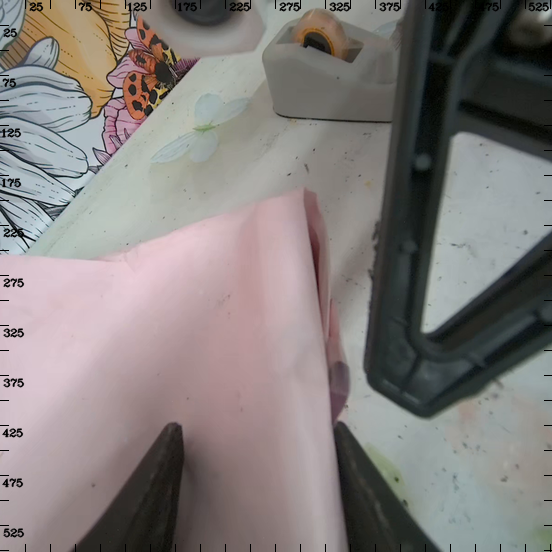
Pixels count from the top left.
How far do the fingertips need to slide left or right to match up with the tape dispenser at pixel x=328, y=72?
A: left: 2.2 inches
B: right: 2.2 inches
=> B: right: 2.2 inches
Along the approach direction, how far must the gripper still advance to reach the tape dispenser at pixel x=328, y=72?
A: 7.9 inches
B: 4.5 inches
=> A: 7.9 inches
